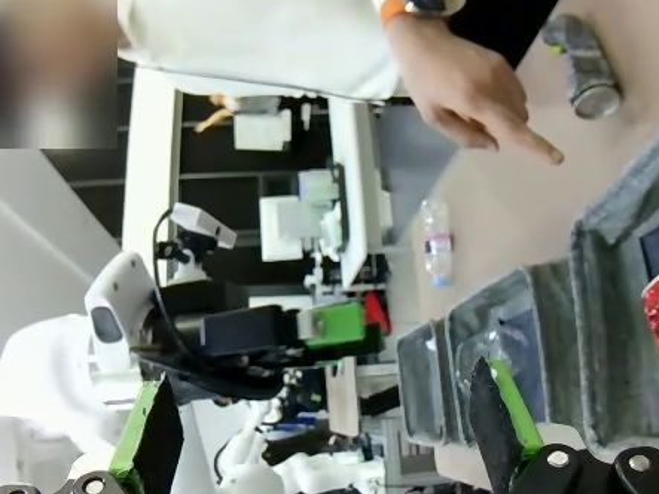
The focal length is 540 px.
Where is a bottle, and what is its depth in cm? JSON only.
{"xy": [439, 259], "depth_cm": 102.4}
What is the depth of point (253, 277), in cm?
652.3
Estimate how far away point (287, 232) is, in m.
4.18
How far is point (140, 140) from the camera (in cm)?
545.7
